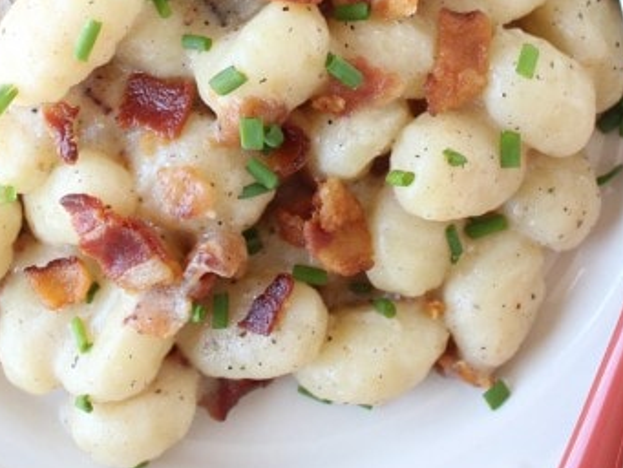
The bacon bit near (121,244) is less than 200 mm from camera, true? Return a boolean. False
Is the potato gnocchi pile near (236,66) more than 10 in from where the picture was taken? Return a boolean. True
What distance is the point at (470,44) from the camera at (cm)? Approximately 44.5 cm.
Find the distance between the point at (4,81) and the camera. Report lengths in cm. Approximately 43.6 cm.
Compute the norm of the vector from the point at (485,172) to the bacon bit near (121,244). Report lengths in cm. Approximately 7.0 cm.
